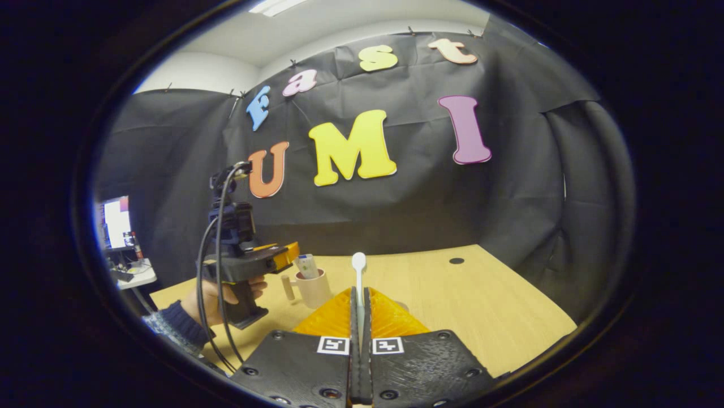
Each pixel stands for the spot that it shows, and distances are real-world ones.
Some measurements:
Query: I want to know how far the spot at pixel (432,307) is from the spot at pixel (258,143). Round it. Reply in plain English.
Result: approx 1.12 m
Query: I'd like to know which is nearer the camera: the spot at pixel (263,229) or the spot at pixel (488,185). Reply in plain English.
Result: The spot at pixel (488,185) is the nearer one.
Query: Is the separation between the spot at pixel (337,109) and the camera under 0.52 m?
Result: no
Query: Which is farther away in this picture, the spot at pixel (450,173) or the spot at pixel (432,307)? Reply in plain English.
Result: Looks like the spot at pixel (450,173).
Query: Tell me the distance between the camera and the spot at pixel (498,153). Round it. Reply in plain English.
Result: The spot at pixel (498,153) sits about 0.53 m away.
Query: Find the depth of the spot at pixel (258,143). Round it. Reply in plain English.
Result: Looks like 0.84 m.
